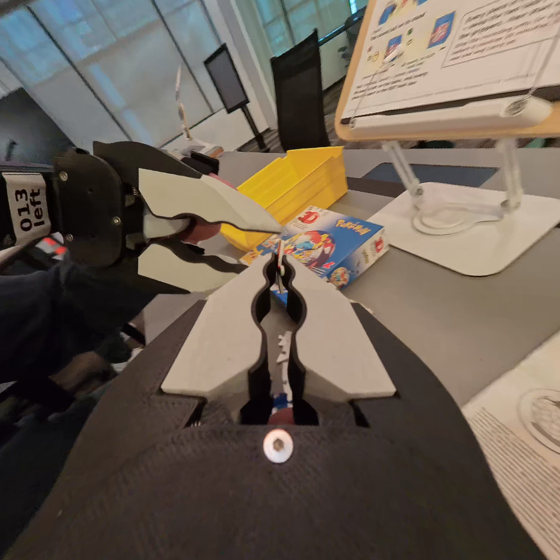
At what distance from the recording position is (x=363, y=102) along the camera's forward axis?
35.0 cm

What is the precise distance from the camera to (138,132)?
4.222m

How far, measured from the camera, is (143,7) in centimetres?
363.4

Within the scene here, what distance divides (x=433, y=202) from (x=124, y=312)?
0.522 m

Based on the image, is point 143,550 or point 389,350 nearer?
point 143,550

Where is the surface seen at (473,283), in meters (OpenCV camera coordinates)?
(0.237, 0.004, 0.298)

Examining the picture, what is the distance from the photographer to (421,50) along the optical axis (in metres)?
0.283

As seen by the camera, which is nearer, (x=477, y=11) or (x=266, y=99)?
(x=477, y=11)

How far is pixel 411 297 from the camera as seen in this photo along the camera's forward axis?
1.052 ft

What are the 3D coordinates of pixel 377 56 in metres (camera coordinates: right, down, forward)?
(0.134, -0.307, 0.335)

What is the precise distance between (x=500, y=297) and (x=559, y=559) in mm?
211

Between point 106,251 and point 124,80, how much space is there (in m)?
5.416

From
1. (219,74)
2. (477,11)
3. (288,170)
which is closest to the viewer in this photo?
(477,11)

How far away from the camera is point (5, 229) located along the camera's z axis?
127 millimetres

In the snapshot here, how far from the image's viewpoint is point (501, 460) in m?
0.191

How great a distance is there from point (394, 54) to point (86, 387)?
1.977 meters

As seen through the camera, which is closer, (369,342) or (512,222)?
(369,342)

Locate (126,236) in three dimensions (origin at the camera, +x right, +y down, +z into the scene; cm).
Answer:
(-10.3, -2.9, 16.3)

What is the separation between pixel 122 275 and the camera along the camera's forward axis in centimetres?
17.3

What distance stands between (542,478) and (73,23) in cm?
578.5

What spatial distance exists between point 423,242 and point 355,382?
14.76 inches

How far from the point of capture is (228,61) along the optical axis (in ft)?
4.872

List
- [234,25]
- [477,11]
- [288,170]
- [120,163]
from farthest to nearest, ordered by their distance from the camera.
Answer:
1. [234,25]
2. [288,170]
3. [477,11]
4. [120,163]
